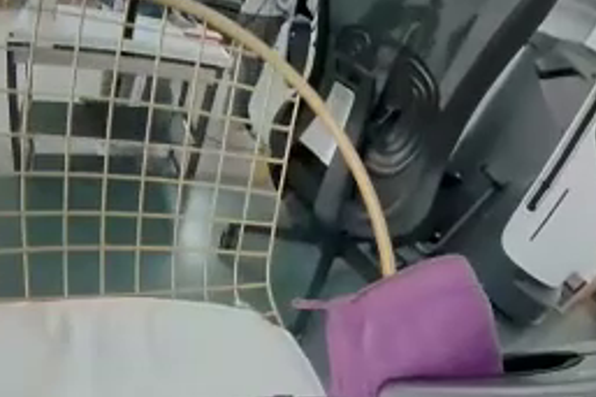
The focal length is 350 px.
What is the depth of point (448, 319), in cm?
15.7
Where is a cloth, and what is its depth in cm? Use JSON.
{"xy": [413, 335], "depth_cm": 16.0}
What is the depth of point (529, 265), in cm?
121.6
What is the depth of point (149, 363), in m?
0.315
